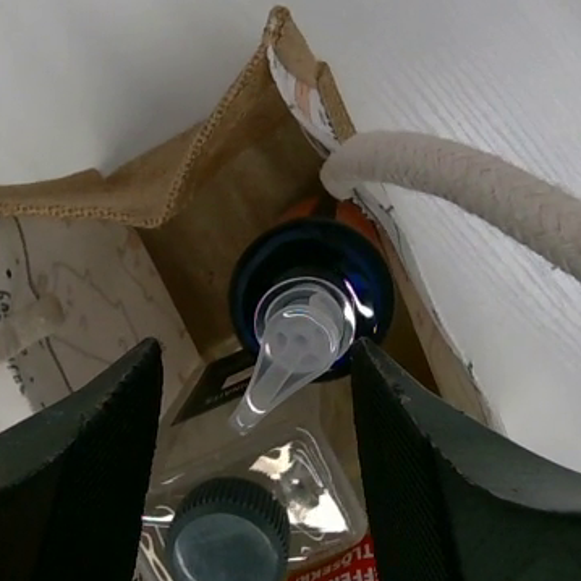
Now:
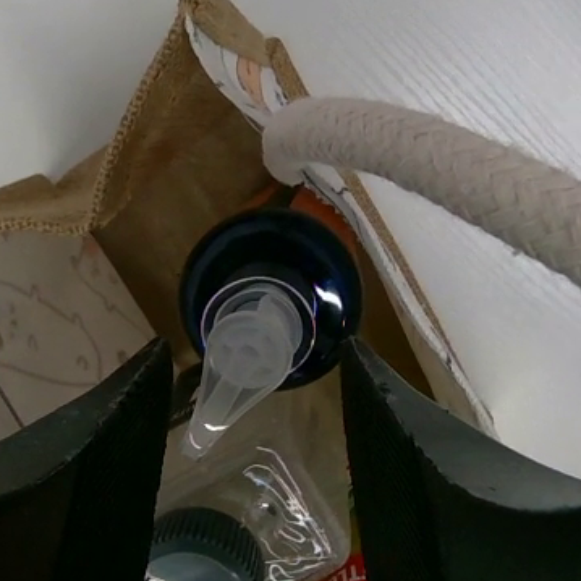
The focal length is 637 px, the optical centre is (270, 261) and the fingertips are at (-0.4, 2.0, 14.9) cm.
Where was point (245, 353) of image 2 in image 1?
[297, 342]
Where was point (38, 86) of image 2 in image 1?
[97, 87]
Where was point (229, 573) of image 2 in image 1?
[261, 535]
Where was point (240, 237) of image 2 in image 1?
[289, 241]
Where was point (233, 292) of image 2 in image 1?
[285, 289]
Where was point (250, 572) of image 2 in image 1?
[280, 536]
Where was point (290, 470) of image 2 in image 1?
[321, 450]
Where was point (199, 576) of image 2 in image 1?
[236, 535]
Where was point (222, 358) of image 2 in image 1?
[277, 344]
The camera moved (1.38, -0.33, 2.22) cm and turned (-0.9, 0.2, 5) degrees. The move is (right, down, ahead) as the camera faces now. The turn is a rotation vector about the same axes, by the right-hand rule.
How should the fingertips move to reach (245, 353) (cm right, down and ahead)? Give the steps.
Match in image 1: (297, 342)
Lens distortion: small
Corrected for the turn = (297, 342) rotated by (0.9, -0.2, -5) degrees = (301, 329)
Shift in x = 301 - 245 = 56 px
Pixels from centre = 301 - 270 = 31 px
Depth = (focal length × move right - pixels from centre × move ahead) / shift = (637 × 1.38 - 31 × 2.22) / 56 = (879.06 - 68.82) / 56 = 810.24 / 56 = 14.5 cm
Right of the camera = (x - centre x) × depth / focal length = (245 - 270) × 14.5 / 637 = -0.6 cm
Down from the camera = (y - centre y) × depth / focal length = (353 - 261) × 14.5 / 637 = 2.1 cm
From the fingertips = (right, down, depth) - fingertips = (-0.6, 2.1, 14.5) - (-0.4, 2.0, 14.9) = (-0.2, 0.1, -0.4) cm
If I closed now, would that point be between the fingertips? yes
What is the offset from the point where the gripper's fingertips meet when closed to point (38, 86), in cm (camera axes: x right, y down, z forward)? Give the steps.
Match in image 1: (97, 87)
Lens distortion: small
Corrected for the turn = (97, 87) rotated by (0.9, -0.2, -5) degrees = (79, 92)
Shift in x = 79 - 38 = 41 px
Pixels from centre = 79 - 270 = -191 px
Depth = (focal length × move right - pixels from centre × move ahead) / shift = (637 × 1.38 - (-191) × 2.22) / 41 = (879.06 - (-424.02)) / 41 = 1303.08 / 41 = 31.8 cm
Right of the camera ≈ -11.7 cm
Down from the camera ≈ -8.8 cm
From the fingertips = (right, down, depth) - fingertips = (-11.7, -8.8, 31.8) - (-0.4, 2.0, 14.9) = (-11.3, -10.8, 16.9) cm
If I closed now, would that point be between the fingertips? no
